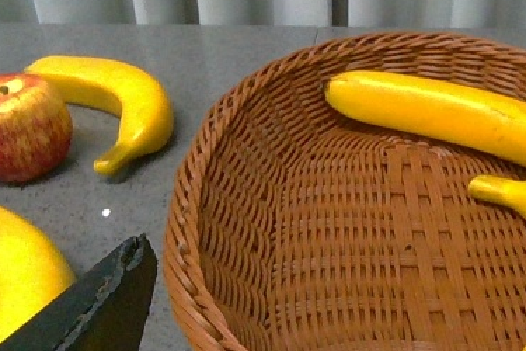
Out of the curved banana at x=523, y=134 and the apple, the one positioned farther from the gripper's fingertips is the apple.
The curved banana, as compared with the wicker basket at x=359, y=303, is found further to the right in the image.
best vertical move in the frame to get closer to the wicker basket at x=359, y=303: down
